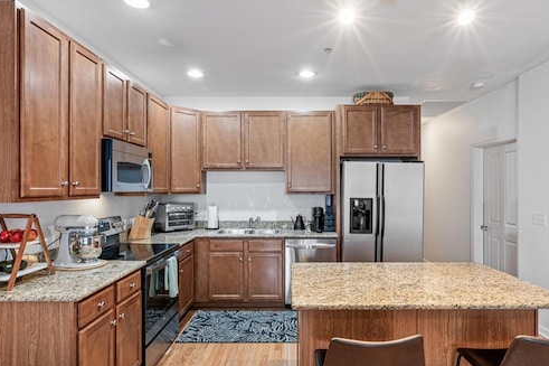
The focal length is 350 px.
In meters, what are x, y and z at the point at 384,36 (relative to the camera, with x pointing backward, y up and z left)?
(-2.85, 1.21, -0.91)

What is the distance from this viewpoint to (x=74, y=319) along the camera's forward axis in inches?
72.4

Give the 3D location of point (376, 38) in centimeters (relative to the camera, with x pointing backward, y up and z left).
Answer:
(-289, 121, -86)

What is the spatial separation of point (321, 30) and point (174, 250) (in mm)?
2350

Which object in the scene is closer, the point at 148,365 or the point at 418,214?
the point at 148,365

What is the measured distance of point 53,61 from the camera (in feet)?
7.01

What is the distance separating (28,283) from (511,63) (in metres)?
4.35

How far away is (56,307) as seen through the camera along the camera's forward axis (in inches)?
72.2

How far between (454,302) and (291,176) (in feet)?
9.52

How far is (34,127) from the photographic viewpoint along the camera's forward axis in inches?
78.1

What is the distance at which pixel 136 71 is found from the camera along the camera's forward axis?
3.85m

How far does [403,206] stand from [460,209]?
66.9 inches

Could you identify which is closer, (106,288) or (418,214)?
(106,288)

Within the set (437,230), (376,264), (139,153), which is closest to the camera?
(376,264)

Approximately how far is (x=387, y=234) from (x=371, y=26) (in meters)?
2.21

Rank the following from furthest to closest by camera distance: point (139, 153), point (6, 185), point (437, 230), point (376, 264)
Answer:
1. point (437, 230)
2. point (139, 153)
3. point (376, 264)
4. point (6, 185)

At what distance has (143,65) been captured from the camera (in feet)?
12.0

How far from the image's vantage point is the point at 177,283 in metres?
3.34

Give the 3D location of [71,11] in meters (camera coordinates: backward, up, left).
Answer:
(-2.61, 1.23, 1.46)

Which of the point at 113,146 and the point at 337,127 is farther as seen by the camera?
the point at 337,127

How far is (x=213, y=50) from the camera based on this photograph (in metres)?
3.22

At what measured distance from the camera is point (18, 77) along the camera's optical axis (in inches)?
75.0

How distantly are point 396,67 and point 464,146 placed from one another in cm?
209
